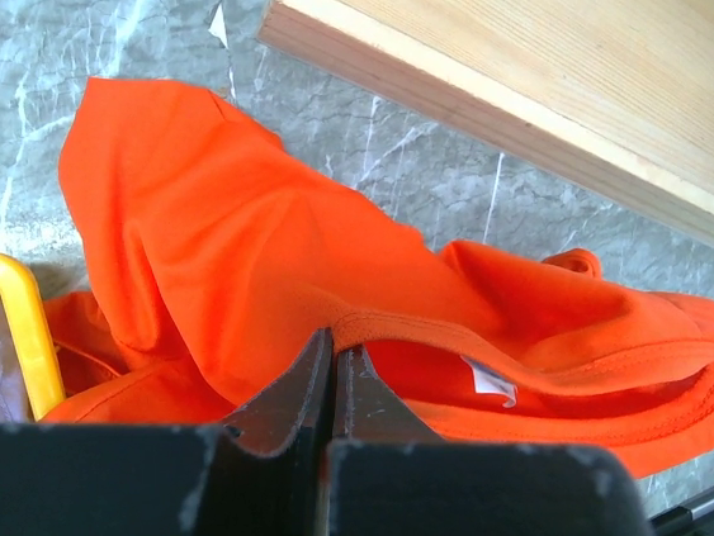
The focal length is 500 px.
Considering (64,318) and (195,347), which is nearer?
(195,347)

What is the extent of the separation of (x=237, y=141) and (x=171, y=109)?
0.038 metres

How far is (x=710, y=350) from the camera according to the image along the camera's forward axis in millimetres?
163

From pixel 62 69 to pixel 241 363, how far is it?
0.189 m

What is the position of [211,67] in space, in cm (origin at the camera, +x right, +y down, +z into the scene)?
(-8.5, -11.7, 29.4)

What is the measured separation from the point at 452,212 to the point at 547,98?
0.124m

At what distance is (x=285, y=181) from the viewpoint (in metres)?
0.268

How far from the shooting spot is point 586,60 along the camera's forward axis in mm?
398

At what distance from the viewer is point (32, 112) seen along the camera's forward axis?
0.260m

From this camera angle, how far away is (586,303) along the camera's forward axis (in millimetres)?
212

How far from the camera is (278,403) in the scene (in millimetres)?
89

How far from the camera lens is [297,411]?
85mm

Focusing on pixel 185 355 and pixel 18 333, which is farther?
pixel 185 355

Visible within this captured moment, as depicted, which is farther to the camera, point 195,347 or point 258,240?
point 258,240

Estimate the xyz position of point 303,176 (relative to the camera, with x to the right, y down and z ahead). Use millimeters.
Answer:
(-29, -50, 276)

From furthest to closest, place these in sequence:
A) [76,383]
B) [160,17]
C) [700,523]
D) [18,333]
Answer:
[700,523] → [160,17] → [76,383] → [18,333]

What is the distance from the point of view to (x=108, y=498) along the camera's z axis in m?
0.030

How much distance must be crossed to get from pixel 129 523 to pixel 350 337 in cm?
10.6

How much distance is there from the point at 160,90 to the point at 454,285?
0.618 ft

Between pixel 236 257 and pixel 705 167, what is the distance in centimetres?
44.7

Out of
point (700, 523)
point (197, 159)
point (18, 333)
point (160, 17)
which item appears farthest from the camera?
point (700, 523)

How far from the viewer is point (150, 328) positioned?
24.3 centimetres

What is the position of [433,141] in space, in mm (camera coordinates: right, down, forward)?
(53, -89, 350)
